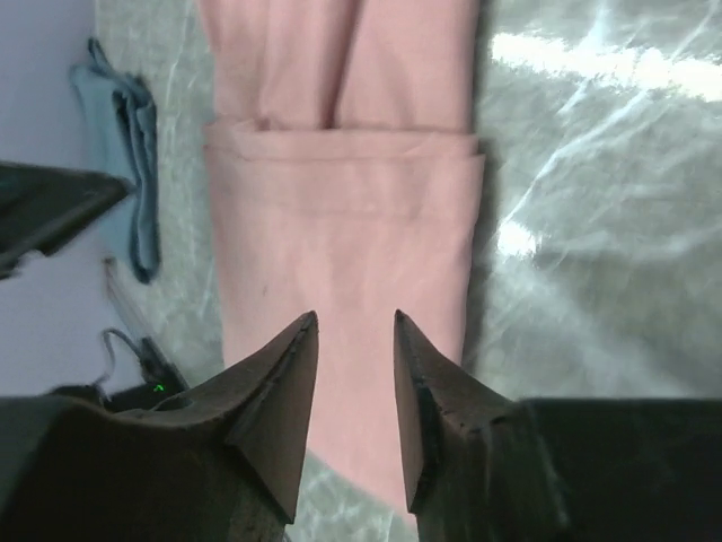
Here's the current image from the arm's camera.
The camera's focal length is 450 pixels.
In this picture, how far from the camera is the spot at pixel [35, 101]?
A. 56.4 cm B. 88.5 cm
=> A
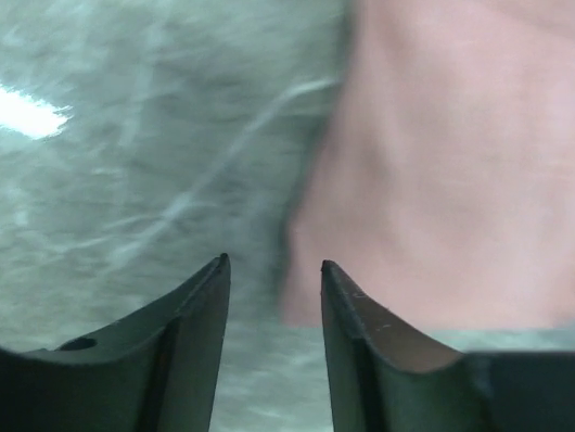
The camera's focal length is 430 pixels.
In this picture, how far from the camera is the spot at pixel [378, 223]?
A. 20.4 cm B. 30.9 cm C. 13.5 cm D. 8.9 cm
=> A
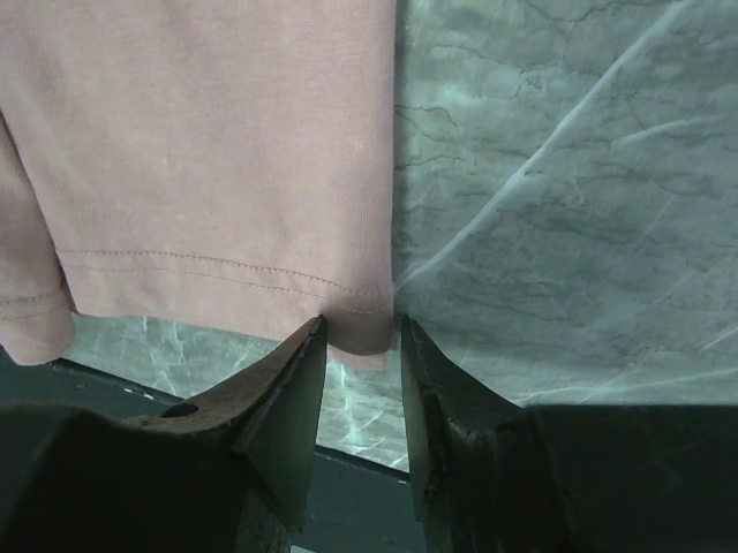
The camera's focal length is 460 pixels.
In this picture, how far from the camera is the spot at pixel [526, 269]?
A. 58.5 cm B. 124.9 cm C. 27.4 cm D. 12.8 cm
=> D
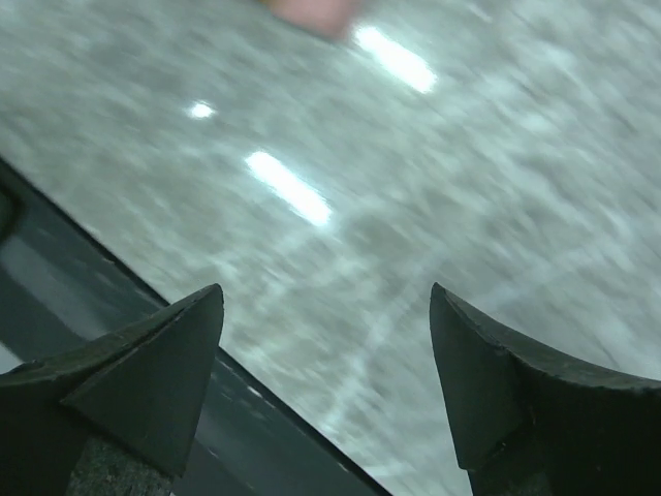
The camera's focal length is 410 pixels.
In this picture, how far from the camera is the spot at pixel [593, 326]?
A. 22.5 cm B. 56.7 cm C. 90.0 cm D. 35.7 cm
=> A
